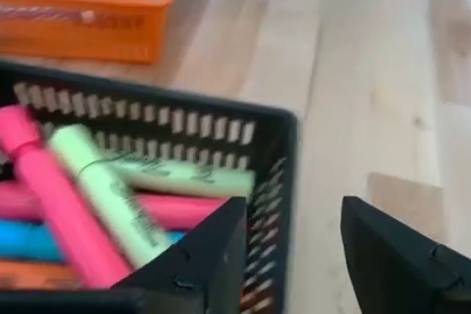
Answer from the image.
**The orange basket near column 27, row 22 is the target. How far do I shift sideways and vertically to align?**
It needs 14.4 centimetres to the left and 5.0 centimetres up.

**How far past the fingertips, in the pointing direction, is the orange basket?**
Around 12.9 centimetres forward.

